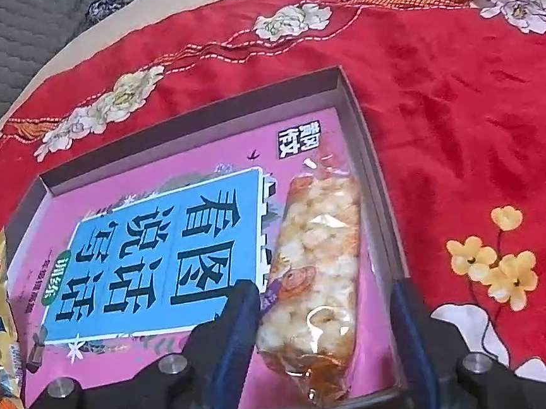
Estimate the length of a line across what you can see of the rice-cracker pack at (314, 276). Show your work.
Real span ≈ 3.0 cm
Endpoints: (270, 270), (357, 283)
Span in the image = √((357 − 270)² + (283 − 270)²) = 88 px
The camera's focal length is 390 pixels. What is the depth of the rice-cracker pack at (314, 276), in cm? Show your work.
Depth = focal length × real span / span in the image = 390 × 3.0 / 88 = 13.3 cm
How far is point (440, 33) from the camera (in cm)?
32.3
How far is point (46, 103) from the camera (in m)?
0.511
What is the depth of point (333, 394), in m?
0.111
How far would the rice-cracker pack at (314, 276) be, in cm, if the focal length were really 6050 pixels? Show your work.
Depth = focal length × real span / span in the image = 6050 × 3.0 / 88 = 206.2 cm
